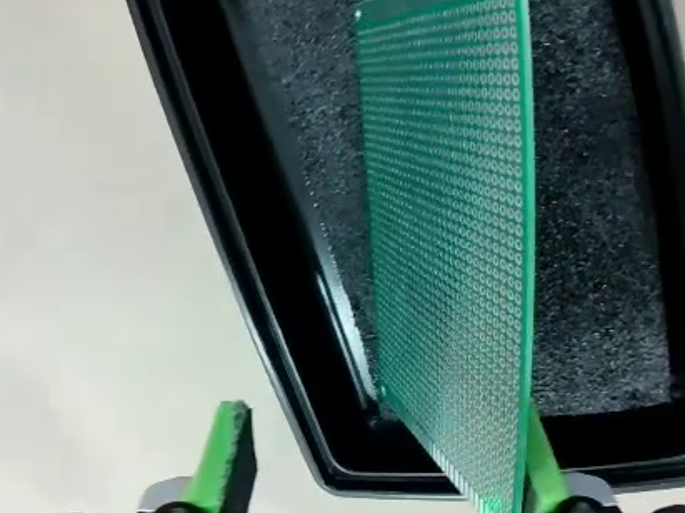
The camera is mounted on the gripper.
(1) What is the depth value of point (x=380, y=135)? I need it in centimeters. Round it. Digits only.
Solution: 15
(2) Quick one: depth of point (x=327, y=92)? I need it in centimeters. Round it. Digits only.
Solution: 17
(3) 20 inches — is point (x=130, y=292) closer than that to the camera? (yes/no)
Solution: Yes
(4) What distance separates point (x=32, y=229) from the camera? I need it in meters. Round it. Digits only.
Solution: 0.26
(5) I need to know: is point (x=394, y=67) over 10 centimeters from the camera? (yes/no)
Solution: Yes
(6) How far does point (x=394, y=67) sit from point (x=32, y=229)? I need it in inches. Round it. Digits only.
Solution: 8
